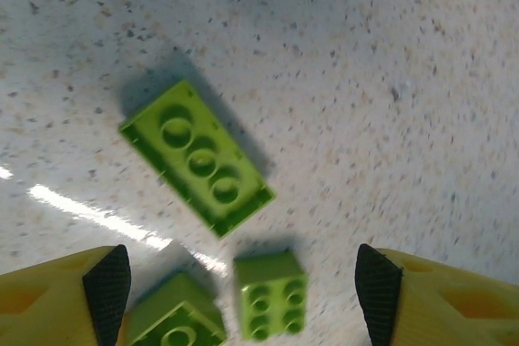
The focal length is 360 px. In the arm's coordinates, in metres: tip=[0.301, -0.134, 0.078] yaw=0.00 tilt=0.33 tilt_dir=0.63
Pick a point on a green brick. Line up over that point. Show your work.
Green brick: pixel (177, 133)
Where the gripper would land: (208, 184)
Offset right in the image: about -0.011 m
Offset up in the image: about 0.022 m
Image right, in the arm's axes = (cos(yaw), sin(yaw)) = (cos(0.00), sin(0.00)) = (1.000, 0.000)
Image up, in the arm's axes = (-sin(yaw), cos(yaw)) = (0.000, 1.000)
Move = offset right * image right + offset up * image up = -0.011 * (1.000, 0.000) + 0.022 * (0.000, 1.000) = (-0.011, 0.022) m
Goal = tip + move = (0.301, -0.134) + (-0.011, 0.022) = (0.290, -0.112) m
Length of the move = sqrt((-0.011)^2 + 0.022^2) = 0.025 m
Already lined up (within 0.02 m)? 0.025 >= 0.02, so no
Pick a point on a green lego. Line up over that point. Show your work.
Green lego: pixel (178, 320)
Where the gripper would land: (208, 184)
Offset right in the image: about -0.016 m
Offset up in the image: about -0.058 m
Image right, in the arm's axes = (cos(yaw), sin(yaw)) = (cos(0.00), sin(0.00)) = (1.000, 0.000)
Image up, in the arm's axes = (-sin(yaw), cos(yaw)) = (0.000, 1.000)
Move = offset right * image right + offset up * image up = -0.016 * (1.000, 0.000) + (-0.058) * (0.000, 1.000) = (-0.016, -0.058) m
Goal = tip + move = (0.301, -0.134) + (-0.016, -0.058) = (0.285, -0.192) m
Length of the move = sqrt((-0.016)^2 + (-0.058)^2) = 0.060 m
Already lined up (within 0.02 m)? 0.060 >= 0.02, so no
